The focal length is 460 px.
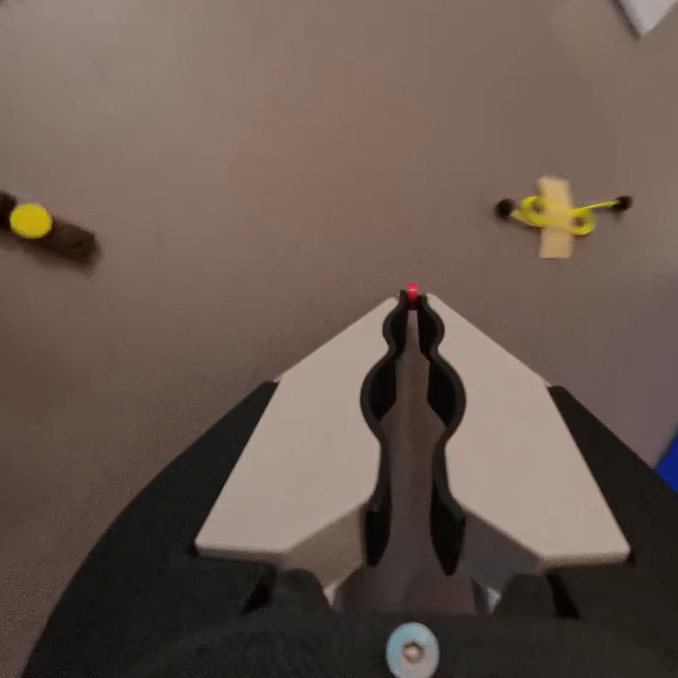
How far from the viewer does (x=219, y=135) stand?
5.96 inches

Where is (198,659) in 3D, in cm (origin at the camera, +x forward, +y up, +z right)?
(5.3, -3.5, -1.4)

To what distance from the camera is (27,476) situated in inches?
5.36

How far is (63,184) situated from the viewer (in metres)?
0.140

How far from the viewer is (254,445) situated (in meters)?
0.084

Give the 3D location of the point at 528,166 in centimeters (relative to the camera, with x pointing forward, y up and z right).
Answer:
(18.4, 7.5, 8.4)

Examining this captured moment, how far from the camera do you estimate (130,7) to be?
146mm

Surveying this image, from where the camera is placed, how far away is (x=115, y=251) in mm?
143

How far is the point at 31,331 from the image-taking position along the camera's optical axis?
0.137m

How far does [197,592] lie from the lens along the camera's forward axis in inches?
2.49

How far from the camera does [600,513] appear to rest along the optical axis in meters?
0.063

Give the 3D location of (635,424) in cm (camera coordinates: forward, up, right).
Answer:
(19.7, -4.1, 14.5)
